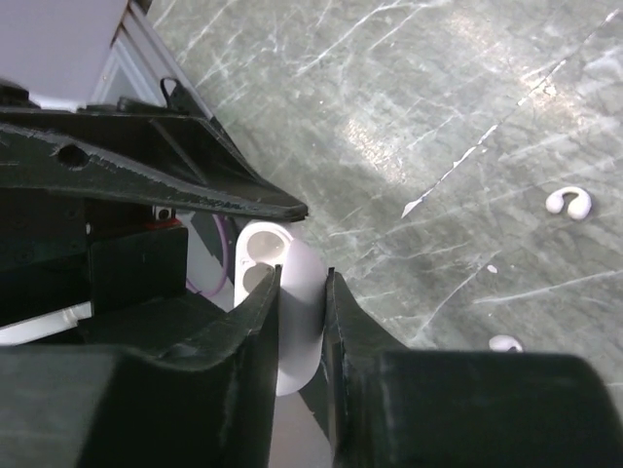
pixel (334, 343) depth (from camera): 3.2 inches.
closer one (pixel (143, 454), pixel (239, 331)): Pixel (143, 454).
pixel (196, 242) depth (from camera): 20.6 inches.
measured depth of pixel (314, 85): 15.9 inches.
